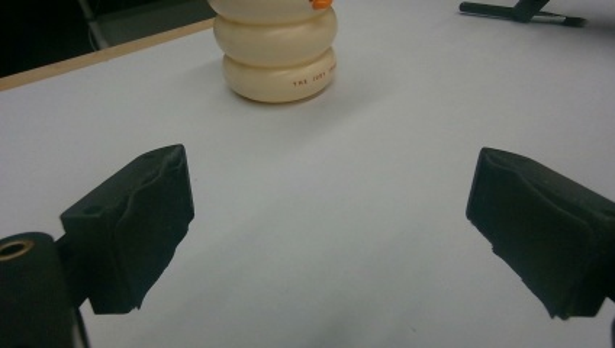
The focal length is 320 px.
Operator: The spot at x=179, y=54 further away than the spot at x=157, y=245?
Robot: yes
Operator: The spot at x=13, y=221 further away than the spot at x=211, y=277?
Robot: yes
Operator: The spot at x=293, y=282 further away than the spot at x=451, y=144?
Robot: no
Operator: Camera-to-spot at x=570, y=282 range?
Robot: 6.4 centimetres
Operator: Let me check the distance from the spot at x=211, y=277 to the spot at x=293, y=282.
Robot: 4.1 centimetres
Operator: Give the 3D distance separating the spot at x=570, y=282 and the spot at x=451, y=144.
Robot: 17.2 centimetres
